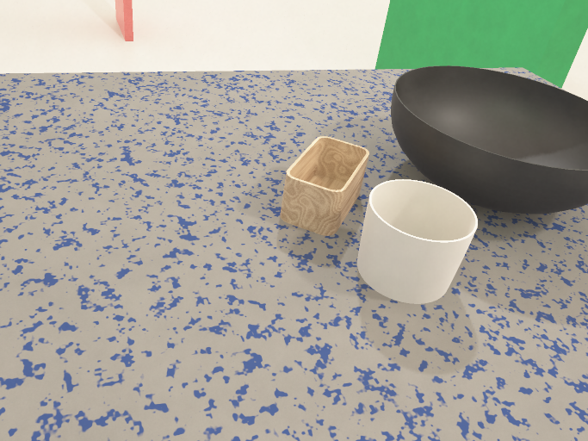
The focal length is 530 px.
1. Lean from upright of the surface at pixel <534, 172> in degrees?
approx. 1°
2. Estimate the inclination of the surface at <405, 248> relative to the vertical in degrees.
approx. 2°
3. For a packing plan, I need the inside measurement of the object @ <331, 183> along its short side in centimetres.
approx. 4 cm
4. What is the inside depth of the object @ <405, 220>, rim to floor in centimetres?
approx. 5 cm
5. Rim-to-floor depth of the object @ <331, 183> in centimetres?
approx. 4 cm
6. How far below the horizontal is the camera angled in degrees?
approx. 35°
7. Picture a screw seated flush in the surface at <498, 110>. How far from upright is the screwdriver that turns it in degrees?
approx. 59°
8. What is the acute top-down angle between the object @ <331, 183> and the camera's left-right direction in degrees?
approx. 67°
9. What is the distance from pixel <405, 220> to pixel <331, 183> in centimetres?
approx. 9 cm
